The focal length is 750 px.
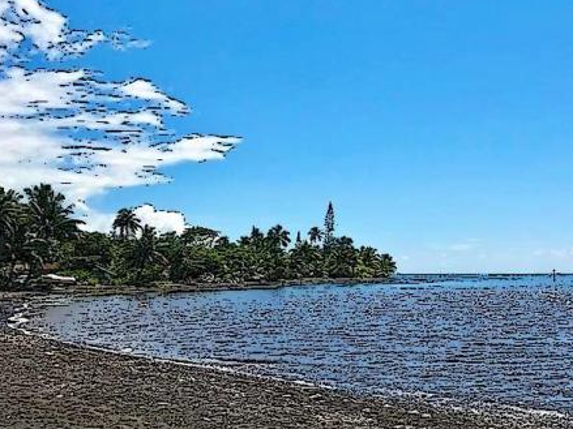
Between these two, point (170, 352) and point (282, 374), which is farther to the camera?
point (170, 352)

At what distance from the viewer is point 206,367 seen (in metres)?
22.4

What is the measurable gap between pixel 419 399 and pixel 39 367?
10.2 meters

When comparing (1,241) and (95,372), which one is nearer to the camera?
(95,372)

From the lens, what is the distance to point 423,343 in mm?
30802

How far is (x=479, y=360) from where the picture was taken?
981 inches

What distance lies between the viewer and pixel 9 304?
55.1 meters

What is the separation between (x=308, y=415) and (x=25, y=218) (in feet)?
224

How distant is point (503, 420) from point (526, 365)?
979 centimetres

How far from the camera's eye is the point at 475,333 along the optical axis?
3610 centimetres

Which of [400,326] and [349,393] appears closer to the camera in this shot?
[349,393]

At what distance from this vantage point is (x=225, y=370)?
70.1 ft

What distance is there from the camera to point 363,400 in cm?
1654

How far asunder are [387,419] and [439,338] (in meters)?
19.4

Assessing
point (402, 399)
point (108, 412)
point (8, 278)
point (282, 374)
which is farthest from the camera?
point (8, 278)

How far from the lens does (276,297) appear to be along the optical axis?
75.7 meters

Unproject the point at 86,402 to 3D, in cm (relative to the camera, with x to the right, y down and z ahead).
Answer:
(-402, 380, 1526)

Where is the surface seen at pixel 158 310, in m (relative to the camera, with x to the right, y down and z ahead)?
(-8.74, 6.64, 51.70)

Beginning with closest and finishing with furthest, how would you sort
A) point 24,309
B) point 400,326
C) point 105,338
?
point 105,338
point 400,326
point 24,309

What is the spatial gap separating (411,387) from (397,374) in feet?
8.23

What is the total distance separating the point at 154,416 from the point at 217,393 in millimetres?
2985

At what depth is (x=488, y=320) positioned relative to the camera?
46.5 m

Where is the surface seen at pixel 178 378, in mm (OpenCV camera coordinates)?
(-2716, 4146, 18957)
